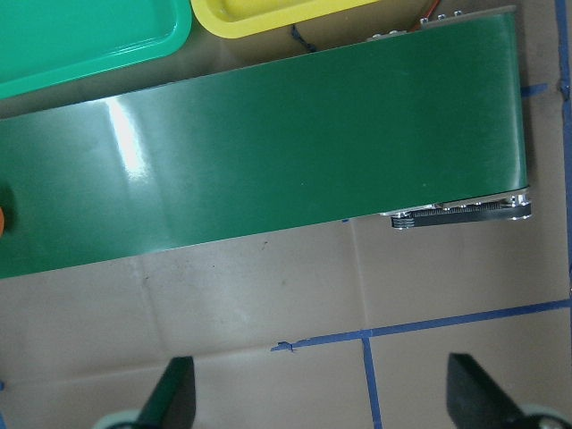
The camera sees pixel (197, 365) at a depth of 19.8 inches.
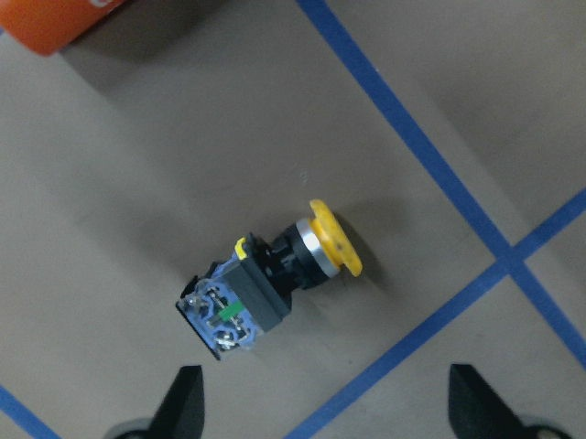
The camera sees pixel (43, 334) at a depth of 8.2 inches.
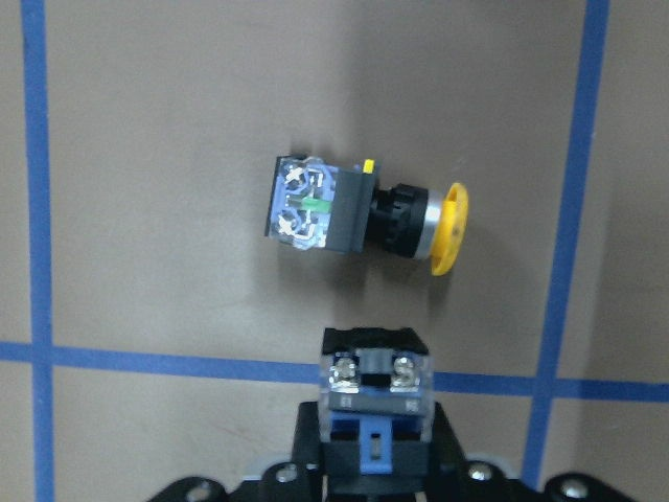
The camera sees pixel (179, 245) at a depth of 8.7 inches.
